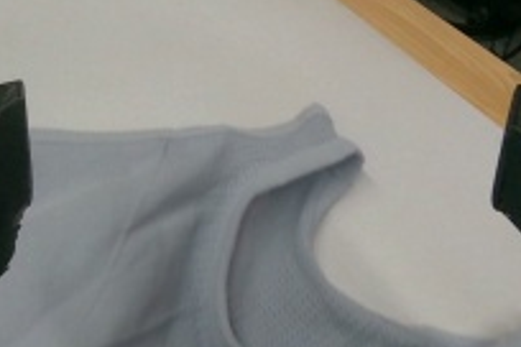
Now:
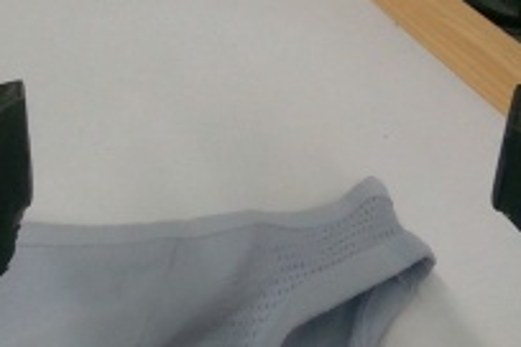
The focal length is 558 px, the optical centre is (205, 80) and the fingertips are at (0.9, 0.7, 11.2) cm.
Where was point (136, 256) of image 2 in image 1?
[138, 149]
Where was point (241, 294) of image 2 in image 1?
[216, 175]
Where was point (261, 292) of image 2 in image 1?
[232, 174]
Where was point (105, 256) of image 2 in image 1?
[115, 149]
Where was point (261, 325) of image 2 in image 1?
[232, 194]
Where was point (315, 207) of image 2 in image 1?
[272, 126]
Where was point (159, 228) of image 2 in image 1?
[150, 133]
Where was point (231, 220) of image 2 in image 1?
[208, 129]
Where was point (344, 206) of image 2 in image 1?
[295, 123]
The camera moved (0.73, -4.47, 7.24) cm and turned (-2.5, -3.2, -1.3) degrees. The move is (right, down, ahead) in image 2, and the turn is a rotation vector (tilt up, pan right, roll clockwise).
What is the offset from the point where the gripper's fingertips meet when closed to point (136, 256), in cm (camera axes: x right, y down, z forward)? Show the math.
Match in image 1: (138, 149)
Lens distortion: small
Corrected for the turn = (138, 149) rotated by (2.5, 3.2, 1.3) degrees = (168, 123)
Shift in y = 123 − 256 = -133 px
Pixels from centre = 123 − 80 = 43 px
Depth = (focal length × move down − pixels from centre × move ahead) / shift = (558 × (-4.47) − 43 × 7.24) / (-133) = (-2494.26 − 311.32) / (-133) = -2805.58 / (-133) = 21.1 cm
Right of the camera = (x − centre x) × depth / focal length = (136 − 205) × 21.1 / 558 = -2.6 cm
Down from the camera = (y − centre y) × depth / focal length = (256 − 80) × 21.1 / 558 = 6.7 cm
Offset = (right, down, depth) − fingertips = (-2.6, 6.7, 21.1) − (0.9, 0.7, 11.2) = (-3.5, 6.0, 9.9) cm
Between the fingers? no
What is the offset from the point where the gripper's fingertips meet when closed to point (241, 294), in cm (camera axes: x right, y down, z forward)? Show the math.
Match in image 1: (216, 175)
Lens distortion: small
Corrected for the turn = (216, 175) rotated by (2.5, 3.2, 1.3) degrees = (245, 151)
Shift in y = 151 − 294 = -143 px
Pixels from centre = 151 − 80 = 71 px
Depth = (focal length × move down − pixels from centre × move ahead) / shift = (558 × (-4.47) − 71 × 7.24) / (-143) = (-2494.26 − 514.04) / (-143) = -3008.3 / (-143) = 21.0 cm
Right of the camera = (x − centre x) × depth / focal length = (241 − 205) × 21.0 / 558 = 1.4 cm
Down from the camera = (y − centre y) × depth / focal length = (294 − 80) × 21.0 / 558 = 8.1 cm
Offset = (right, down, depth) − fingertips = (1.4, 8.1, 21.0) − (0.9, 0.7, 11.2) = (0.5, 7.4, 9.8) cm
Between the fingers? no
